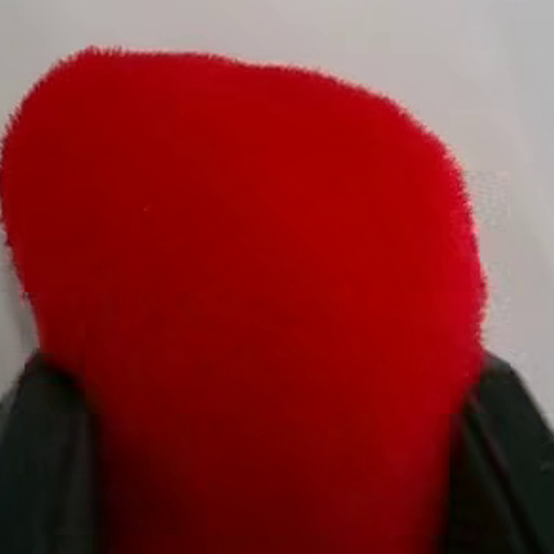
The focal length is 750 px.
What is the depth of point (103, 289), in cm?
7.5
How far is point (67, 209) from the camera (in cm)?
8.3
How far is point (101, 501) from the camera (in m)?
0.075
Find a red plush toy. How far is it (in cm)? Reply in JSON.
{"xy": [241, 241], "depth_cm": 6.9}
